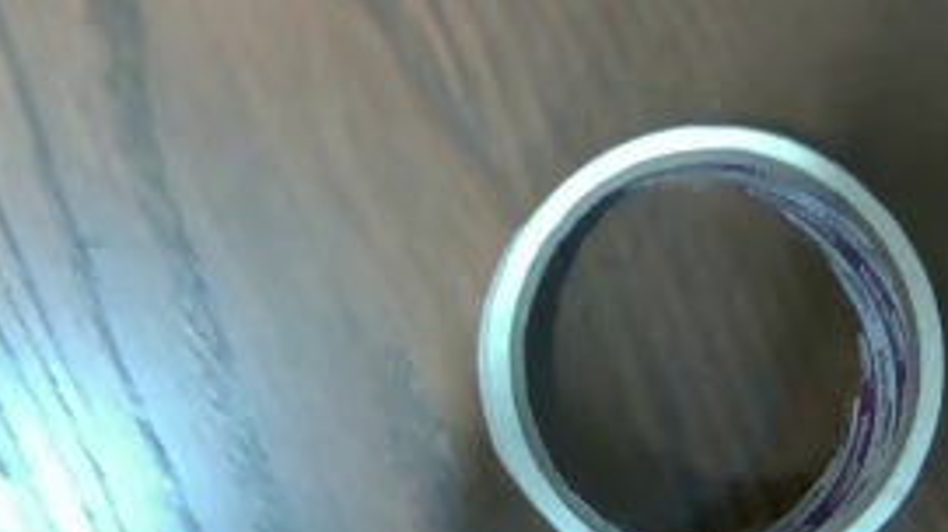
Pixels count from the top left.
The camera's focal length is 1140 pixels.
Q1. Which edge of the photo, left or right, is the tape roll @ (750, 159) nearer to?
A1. Right

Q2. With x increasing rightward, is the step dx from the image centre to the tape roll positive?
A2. Yes

